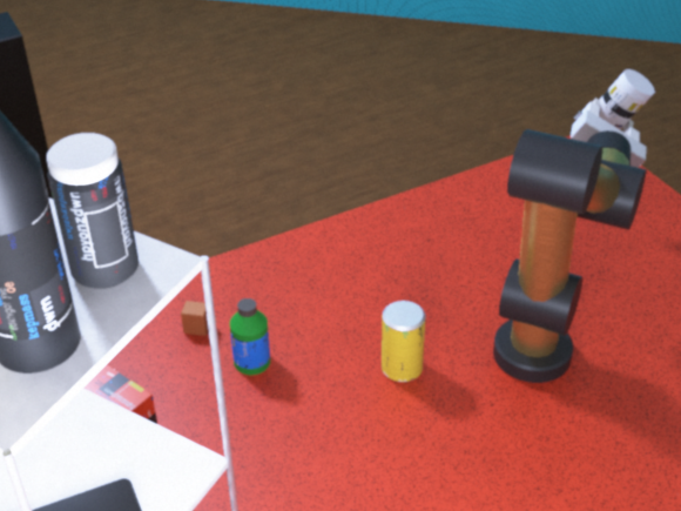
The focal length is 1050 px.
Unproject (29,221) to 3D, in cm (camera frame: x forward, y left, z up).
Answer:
(78.8, 23.6, 2.6)

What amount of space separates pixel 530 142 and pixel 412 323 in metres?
0.35

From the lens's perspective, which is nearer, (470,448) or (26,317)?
(26,317)

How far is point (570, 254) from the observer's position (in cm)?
154.6

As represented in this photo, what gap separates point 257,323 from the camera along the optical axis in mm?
1645

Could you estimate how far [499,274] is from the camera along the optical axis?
1880 millimetres

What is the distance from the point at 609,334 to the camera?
69.50 inches

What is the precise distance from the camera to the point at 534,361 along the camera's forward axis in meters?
1.67

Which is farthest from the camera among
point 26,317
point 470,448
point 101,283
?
point 470,448

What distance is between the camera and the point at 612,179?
5.108 ft

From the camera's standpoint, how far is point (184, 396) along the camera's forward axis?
1.67 metres

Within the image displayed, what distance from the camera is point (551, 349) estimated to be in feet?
5.50

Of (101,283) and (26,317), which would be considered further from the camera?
(101,283)

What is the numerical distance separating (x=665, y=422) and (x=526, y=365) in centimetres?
21.8

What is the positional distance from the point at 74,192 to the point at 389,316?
818 mm

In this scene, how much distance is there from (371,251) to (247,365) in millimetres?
369

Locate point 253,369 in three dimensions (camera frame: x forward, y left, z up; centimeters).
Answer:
(169.1, 14.1, -18.4)
